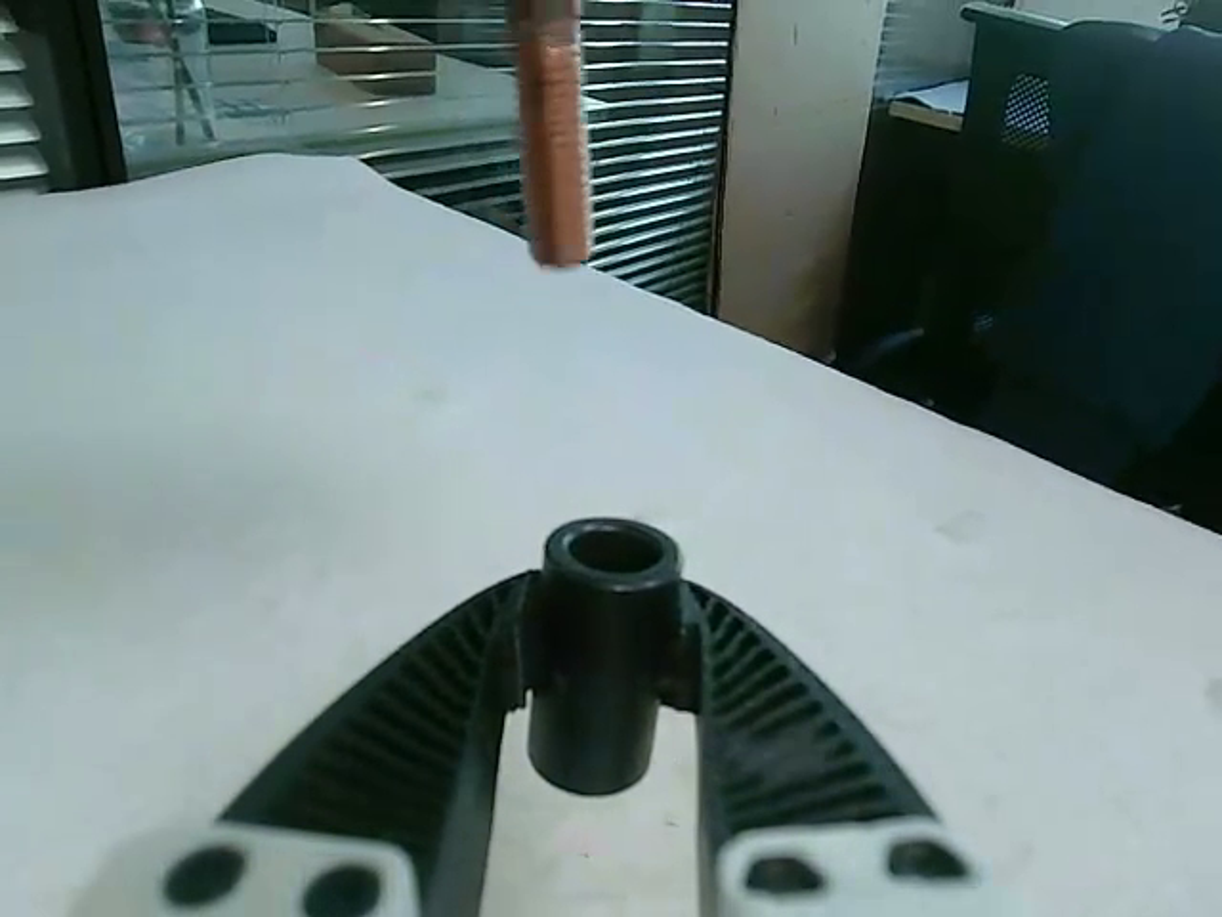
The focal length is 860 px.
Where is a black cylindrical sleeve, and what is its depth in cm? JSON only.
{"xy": [608, 660], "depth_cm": 12.0}
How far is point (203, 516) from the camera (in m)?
0.31
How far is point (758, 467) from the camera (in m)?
0.40
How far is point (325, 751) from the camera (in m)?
0.09
